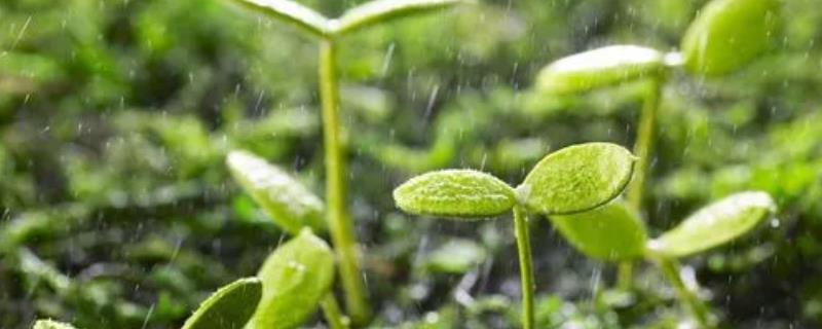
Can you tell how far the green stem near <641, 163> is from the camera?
43.9 cm
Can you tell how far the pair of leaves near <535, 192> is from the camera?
33.0 cm
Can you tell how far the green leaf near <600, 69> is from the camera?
40.3 cm
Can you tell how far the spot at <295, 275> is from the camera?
36.3 cm
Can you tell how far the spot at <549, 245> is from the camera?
48.6 cm
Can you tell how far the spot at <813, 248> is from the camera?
45.3 cm
